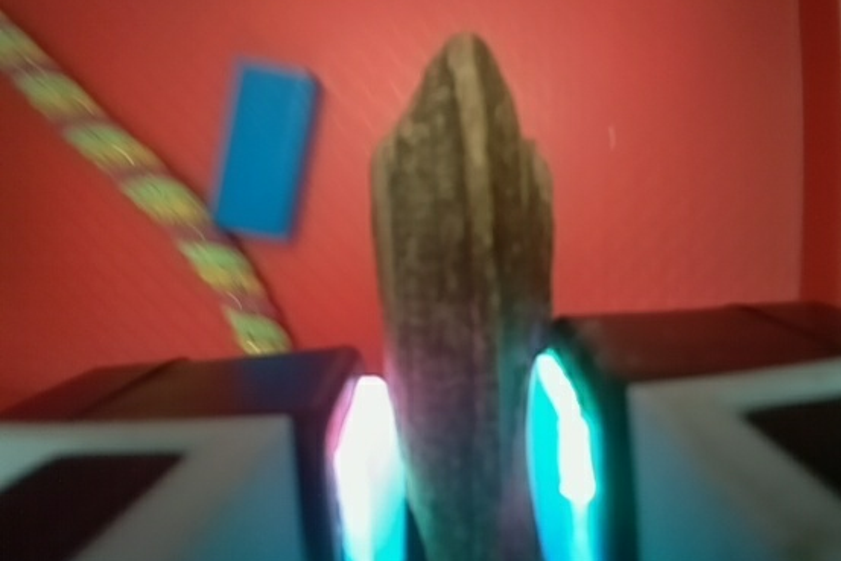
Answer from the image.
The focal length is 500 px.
For the blue block, the width is 0.029 m.
The estimate for the length of the blue block is 0.062 m.
In camera coordinates, the blue block has a depth of 0.182 m.
